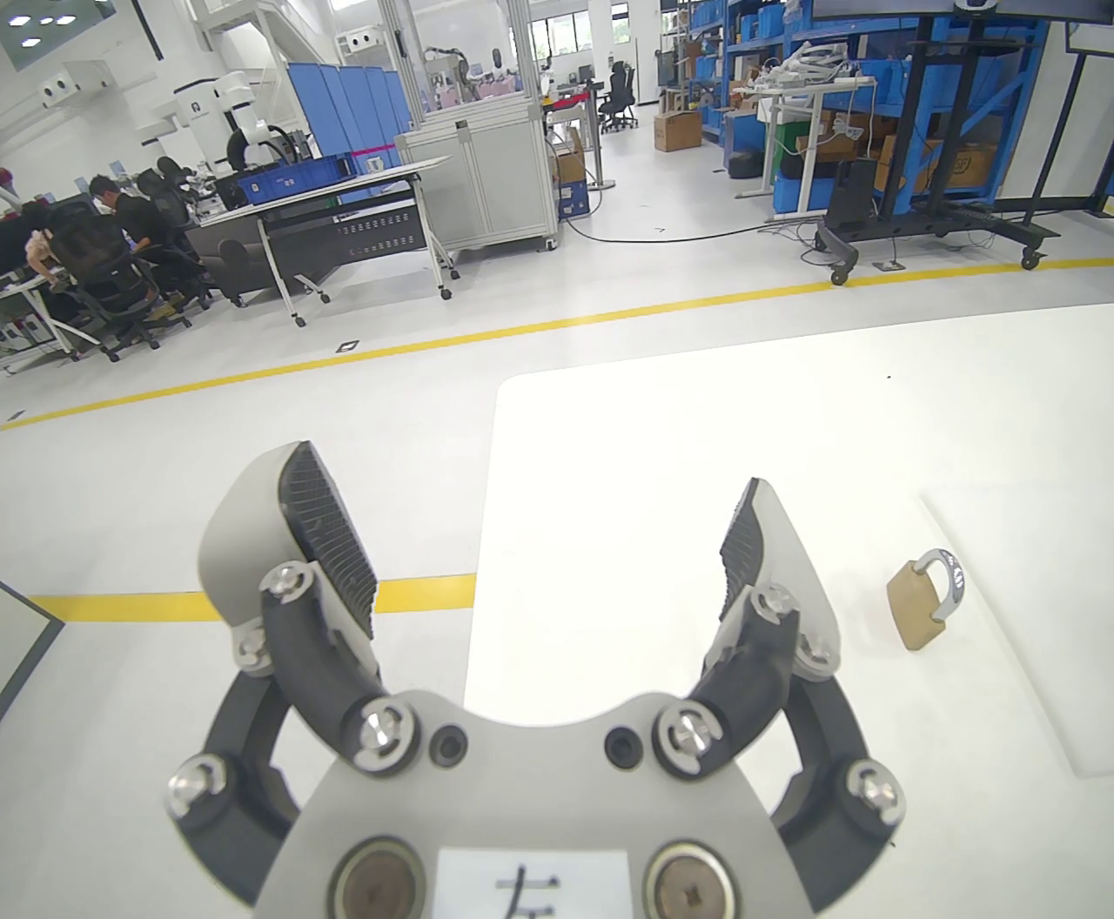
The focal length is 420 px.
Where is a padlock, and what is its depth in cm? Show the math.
Position in the image: (925, 600)
Endpoints: (909, 560), (944, 629)
Apparent span = sqrt((944 - 909)^2 + (629 - 560)^2) = 77 px
Physical span: about 4.2 cm
Depth = focal length * physical span / apparent span = 420 * 4.2 / 77 = 22.9 cm
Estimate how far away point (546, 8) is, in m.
4.57
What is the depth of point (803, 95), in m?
2.29
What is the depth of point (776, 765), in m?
0.22
